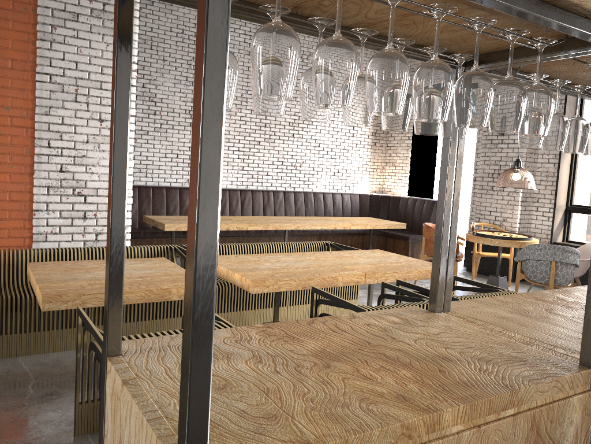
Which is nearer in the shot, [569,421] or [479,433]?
[479,433]

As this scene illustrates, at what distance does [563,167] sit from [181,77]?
6.24 metres

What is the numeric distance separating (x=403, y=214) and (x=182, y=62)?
490 centimetres

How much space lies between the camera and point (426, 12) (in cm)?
125

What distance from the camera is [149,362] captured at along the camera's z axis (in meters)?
1.27

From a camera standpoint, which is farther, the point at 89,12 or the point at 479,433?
the point at 89,12

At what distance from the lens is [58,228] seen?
4539mm

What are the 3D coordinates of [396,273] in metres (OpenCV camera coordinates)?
(0.84, 0.51, 4.22)

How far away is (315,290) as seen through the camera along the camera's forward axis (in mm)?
3596

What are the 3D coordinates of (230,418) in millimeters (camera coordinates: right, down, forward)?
(-129, 410, 1017)

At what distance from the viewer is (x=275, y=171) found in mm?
9721

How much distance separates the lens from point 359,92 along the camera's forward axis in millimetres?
1440

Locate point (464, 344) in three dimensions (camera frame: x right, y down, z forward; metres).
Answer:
(0.52, 0.41, 1.56)

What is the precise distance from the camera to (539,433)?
1.31m

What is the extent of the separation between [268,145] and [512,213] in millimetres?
4406

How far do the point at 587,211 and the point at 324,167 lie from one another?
472 centimetres

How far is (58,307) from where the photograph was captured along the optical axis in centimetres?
288

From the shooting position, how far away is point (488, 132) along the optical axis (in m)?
8.46

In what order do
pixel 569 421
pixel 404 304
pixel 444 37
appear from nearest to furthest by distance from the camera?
pixel 569 421 → pixel 444 37 → pixel 404 304

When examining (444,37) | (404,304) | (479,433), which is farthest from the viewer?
(404,304)

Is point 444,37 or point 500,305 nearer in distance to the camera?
point 444,37

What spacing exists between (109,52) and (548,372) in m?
4.41

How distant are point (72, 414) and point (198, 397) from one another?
2.71 m
